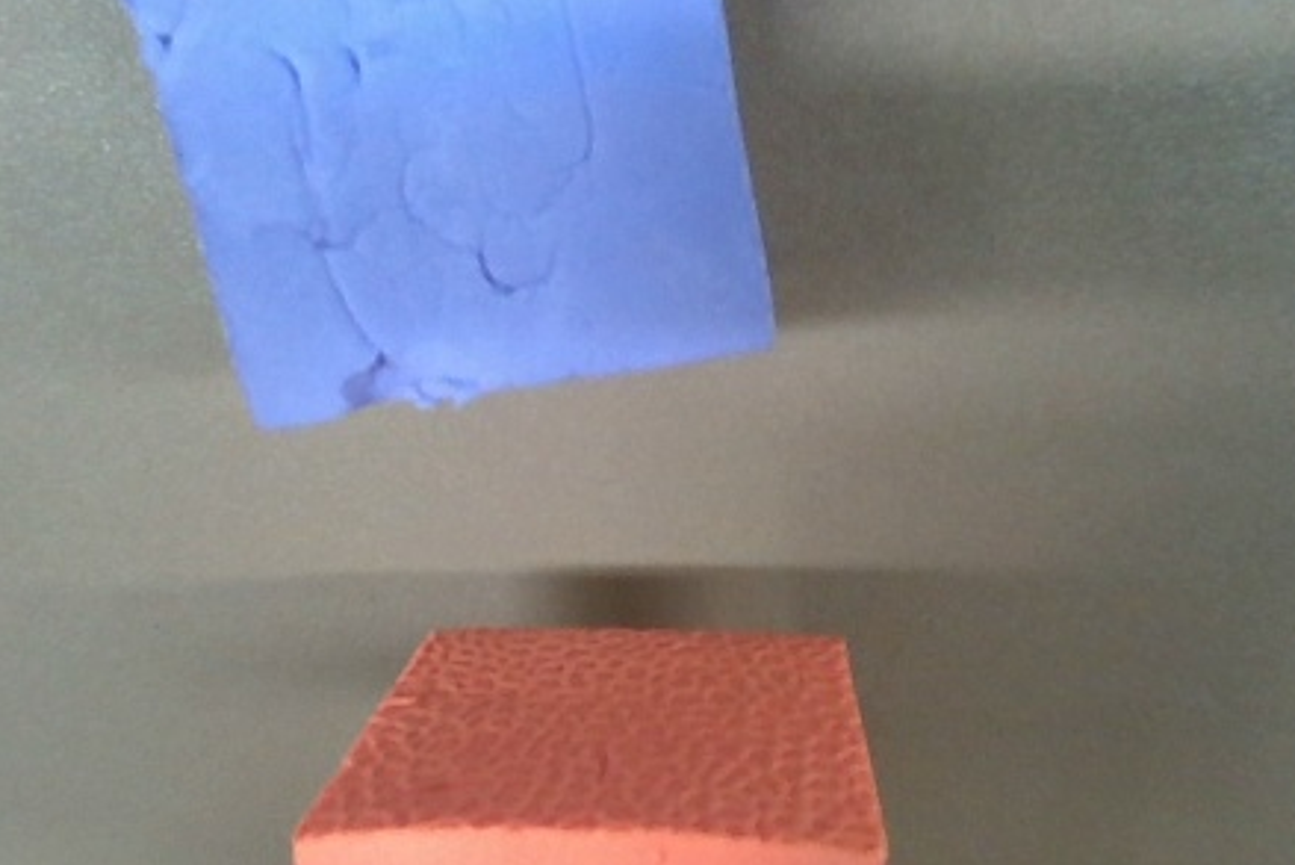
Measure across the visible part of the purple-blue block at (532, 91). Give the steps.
Actual span ~ 5.9 cm
Edge pixels: (174, 148), (730, 61)
Span in the image = sqrt((730 - 174)**2 + (148 - 61)**2) = 563 px
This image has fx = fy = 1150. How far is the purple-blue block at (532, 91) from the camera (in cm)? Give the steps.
Distance from the camera = focal length * actual span / span in the image = 1150 * 5.9 / 563 = 12.1 cm
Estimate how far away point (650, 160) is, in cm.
12.0
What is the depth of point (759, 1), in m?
0.167
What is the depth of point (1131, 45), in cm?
16.8
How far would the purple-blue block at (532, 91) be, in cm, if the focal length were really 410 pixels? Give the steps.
Distance from the camera = focal length * actual span / span in the image = 410 * 5.9 / 563 = 4.3 cm
